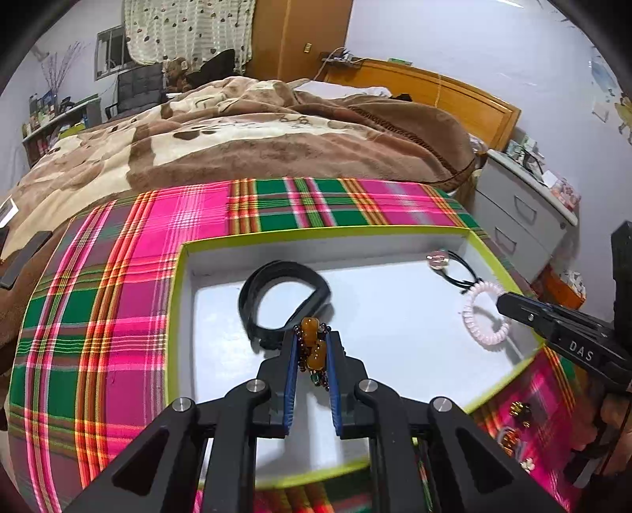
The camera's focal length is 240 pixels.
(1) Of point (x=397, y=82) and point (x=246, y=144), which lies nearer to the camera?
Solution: point (x=246, y=144)
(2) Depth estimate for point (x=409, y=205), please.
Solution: about 12.0 inches
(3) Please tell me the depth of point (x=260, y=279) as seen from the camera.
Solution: about 6.8 inches
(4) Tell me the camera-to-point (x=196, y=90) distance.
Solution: about 34.8 inches
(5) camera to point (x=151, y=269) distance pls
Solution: about 6.9 inches
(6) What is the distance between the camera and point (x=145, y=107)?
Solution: about 48.8 inches
